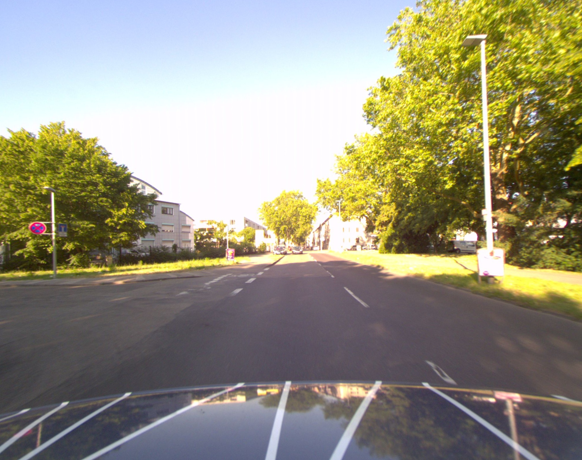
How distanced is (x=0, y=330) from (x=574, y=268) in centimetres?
1998

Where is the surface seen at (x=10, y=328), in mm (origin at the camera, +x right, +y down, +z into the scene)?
(-6420, 2248, 5912)

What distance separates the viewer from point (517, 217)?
605 inches

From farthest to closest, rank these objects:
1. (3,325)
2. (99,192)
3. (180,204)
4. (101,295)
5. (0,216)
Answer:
(180,204)
(99,192)
(0,216)
(101,295)
(3,325)

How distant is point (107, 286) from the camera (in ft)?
38.8

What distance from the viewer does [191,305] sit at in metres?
7.71

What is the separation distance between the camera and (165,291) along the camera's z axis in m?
10.1

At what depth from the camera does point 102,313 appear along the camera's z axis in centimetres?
706

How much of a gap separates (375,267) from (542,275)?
8889 mm

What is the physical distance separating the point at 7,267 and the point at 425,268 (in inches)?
1171

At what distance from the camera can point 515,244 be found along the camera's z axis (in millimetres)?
15284

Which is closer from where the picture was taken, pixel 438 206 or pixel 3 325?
pixel 3 325

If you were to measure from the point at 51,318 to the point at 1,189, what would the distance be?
16.7 meters

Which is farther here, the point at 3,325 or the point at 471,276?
the point at 471,276

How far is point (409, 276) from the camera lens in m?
12.9

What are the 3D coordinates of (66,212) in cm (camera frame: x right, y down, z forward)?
(-1551, -118, 1845)

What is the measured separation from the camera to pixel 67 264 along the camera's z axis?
20.6m

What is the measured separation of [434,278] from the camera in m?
11.3

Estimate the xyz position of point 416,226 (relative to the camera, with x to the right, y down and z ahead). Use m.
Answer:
(13.32, -0.35, 28.51)

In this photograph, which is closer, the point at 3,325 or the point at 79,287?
the point at 3,325

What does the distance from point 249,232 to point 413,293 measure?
70070 mm

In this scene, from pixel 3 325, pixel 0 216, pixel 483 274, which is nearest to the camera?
pixel 3 325

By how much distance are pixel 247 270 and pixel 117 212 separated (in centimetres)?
1136
